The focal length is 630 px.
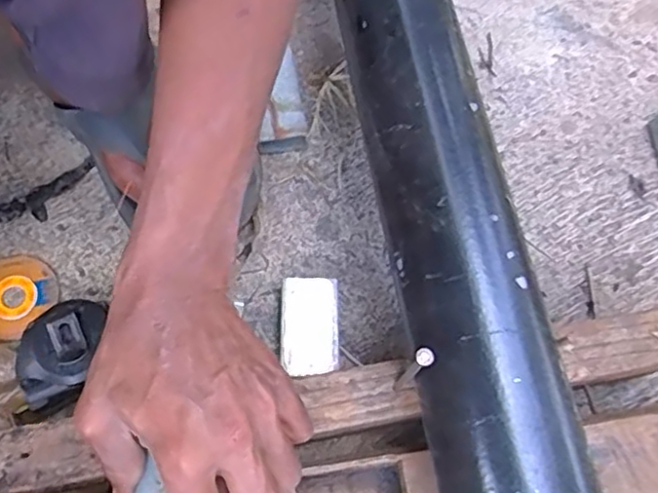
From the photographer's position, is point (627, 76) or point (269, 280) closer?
point (269, 280)

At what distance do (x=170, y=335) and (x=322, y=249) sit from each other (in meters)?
0.188

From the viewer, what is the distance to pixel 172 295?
0.959 feet

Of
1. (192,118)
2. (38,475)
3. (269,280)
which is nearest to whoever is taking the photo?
(192,118)

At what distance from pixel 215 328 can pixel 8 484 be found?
153 millimetres

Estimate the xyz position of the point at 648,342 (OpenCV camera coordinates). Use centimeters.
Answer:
(18.8, 5.7, 38.4)

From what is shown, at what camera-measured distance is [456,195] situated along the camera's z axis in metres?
0.346

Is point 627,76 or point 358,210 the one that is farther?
point 627,76

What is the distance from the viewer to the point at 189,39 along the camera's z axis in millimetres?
284

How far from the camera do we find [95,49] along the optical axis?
0.969 ft

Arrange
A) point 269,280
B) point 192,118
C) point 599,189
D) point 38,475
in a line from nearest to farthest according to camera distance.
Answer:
point 192,118 → point 38,475 → point 269,280 → point 599,189

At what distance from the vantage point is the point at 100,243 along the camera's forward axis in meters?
0.443

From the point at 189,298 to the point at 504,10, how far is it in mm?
400

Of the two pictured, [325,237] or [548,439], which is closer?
[548,439]

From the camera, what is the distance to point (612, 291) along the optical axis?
457 mm

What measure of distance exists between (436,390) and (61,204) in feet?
0.987

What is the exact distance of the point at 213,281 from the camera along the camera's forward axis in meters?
0.303

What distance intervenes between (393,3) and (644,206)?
9.66 inches

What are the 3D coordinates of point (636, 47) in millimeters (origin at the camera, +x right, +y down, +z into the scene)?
(254, -166, 540)

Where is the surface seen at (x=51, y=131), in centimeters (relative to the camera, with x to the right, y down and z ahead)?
(-21.6, -9.0, 47.3)

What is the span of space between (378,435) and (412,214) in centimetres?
15.4

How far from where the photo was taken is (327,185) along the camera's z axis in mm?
474

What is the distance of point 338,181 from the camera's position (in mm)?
475
